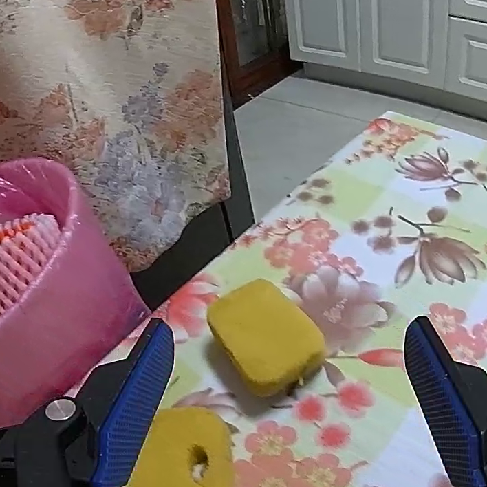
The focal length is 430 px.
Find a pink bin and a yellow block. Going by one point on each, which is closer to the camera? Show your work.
Pink bin: at (12, 355), depth ≈ 20.5 cm
Yellow block: at (272, 342), depth ≈ 23.0 cm
Compare the depths: 20.5 < 23.0
Answer: pink bin
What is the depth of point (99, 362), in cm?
27.4
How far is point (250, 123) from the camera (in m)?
1.745
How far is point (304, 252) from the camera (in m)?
0.322
